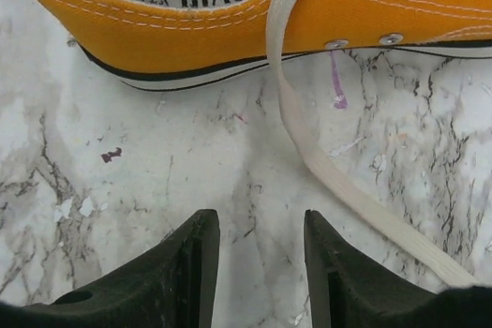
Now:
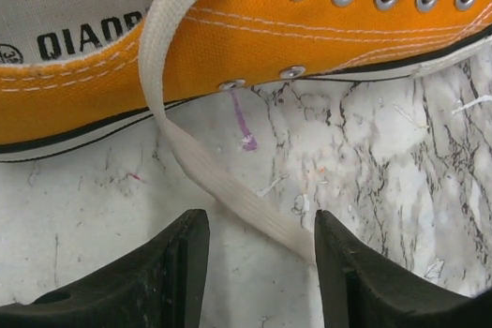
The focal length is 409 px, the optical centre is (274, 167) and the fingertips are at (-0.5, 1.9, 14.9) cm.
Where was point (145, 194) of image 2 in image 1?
[246, 133]
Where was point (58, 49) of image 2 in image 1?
[196, 1]
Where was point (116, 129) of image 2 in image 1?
[232, 74]
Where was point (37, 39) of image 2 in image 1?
out of view
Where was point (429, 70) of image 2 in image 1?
out of view
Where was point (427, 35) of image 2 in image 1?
out of view
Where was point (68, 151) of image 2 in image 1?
[191, 87]
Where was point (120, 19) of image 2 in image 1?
out of view
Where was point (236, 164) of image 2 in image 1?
[326, 119]
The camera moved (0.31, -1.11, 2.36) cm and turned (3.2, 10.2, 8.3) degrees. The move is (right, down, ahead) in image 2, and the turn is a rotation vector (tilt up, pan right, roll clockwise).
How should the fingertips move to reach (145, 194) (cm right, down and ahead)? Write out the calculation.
Match in image 1: (246, 133)
Lens distortion: small
With the camera's turn undone = (246, 133) rotated by (-3.2, -10.2, -8.3) degrees = (168, 165)
Shift in y = 165 - 194 = -29 px
Pixels from centre = 165 - 167 = -2 px
Depth = (focal length * move down - pixels from centre * move ahead) / shift = (409 * (-1.11) - (-2) * 2.36) / (-29) = (-453.99 - (-4.72)) / (-29) = -449.27 / (-29) = 15.5 cm
Right of the camera = (x - centre x) * depth / focal length = (145 - 274) * 15.5 / 409 = -4.9 cm
Down from the camera = (y - centre y) * depth / focal length = (194 - 167) * 15.5 / 409 = 1.0 cm
Offset = (right, down, depth) - fingertips = (-4.9, 1.0, 15.5) - (-0.5, 1.9, 14.9) = (-4.4, -0.9, 0.6) cm
If I closed now, would that point be between the fingertips? maybe
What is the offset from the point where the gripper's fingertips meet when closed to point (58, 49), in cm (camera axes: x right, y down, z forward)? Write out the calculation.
Match in image 1: (196, 1)
Lens distortion: small
With the camera's turn undone = (196, 1) rotated by (-3.2, -10.2, -8.3) degrees = (97, 37)
Shift in x = 97 - 58 = 39 px
Pixels from centre = 97 - 274 = -177 px
Depth = (focal length * move right - pixels from centre * move ahead) / shift = (409 * 0.31 - (-177) * 2.36) / 39 = (126.79 - (-417.72)) / 39 = 544.51 / 39 = 14.0 cm
Right of the camera = (x - centre x) * depth / focal length = (58 - 274) * 14.0 / 409 = -7.4 cm
Down from the camera = (y - centre y) * depth / focal length = (49 - 167) * 14.0 / 409 = -4.0 cm
Offset = (right, down, depth) - fingertips = (-7.4, -4.0, 14.0) - (-0.5, 1.9, 14.9) = (-6.9, -5.9, -0.9) cm
If I closed now, would that point be between the fingertips? no
